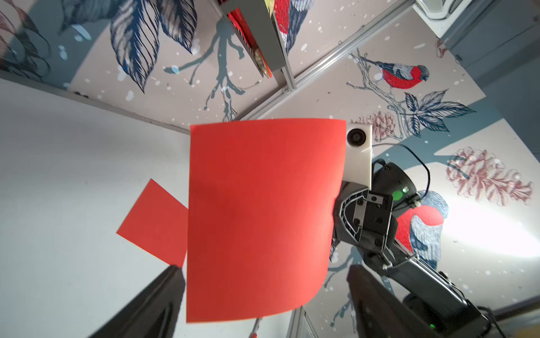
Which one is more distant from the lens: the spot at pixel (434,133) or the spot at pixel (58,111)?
the spot at pixel (434,133)
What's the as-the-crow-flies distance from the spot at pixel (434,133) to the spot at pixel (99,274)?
991 mm
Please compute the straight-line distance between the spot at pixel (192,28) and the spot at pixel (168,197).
384 mm
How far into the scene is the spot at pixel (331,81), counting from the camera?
813 mm
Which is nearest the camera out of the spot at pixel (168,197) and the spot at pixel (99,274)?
the spot at pixel (99,274)
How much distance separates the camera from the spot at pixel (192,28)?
450 mm
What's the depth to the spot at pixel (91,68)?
397 mm
